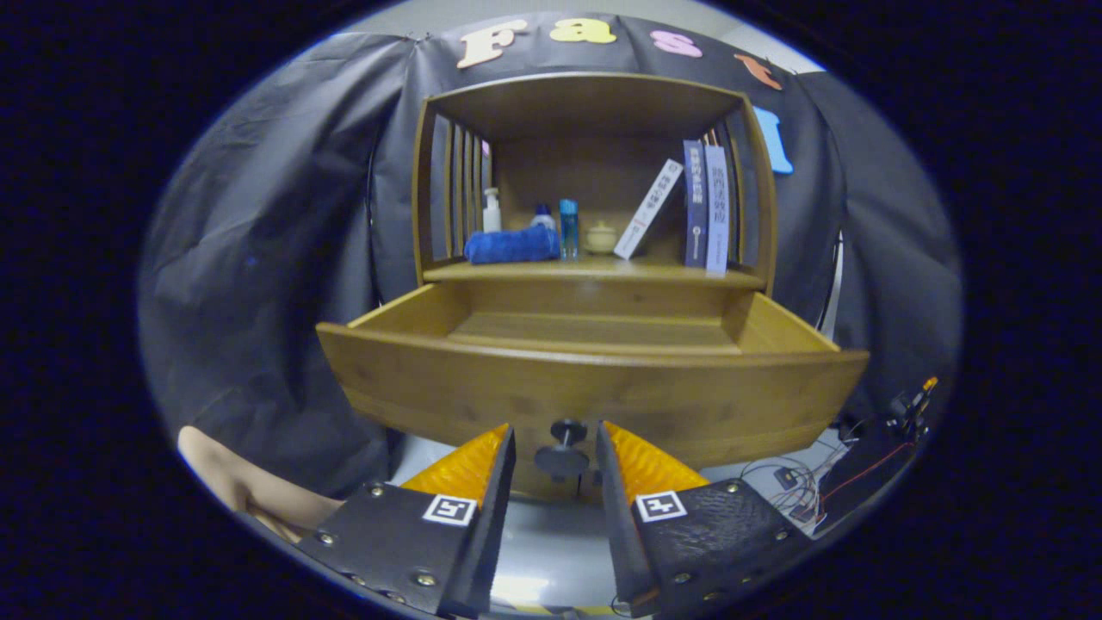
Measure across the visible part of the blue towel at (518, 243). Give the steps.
True span: about 16.7 cm
Edges: (465, 247), (559, 241)
Span in the image = sqrt((559 - 465)^2 + (247 - 241)^2) = 94 px
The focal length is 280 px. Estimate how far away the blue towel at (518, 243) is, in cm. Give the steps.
Distance = focal length * true span / span in the image = 280 * 16.7 / 94 = 49.7 cm
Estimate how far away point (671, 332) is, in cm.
43.8
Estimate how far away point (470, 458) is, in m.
0.102
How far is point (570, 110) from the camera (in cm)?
42.1
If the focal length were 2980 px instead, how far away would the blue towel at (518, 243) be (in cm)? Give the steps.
Distance = focal length * true span / span in the image = 2980 * 16.7 / 94 = 529.4 cm
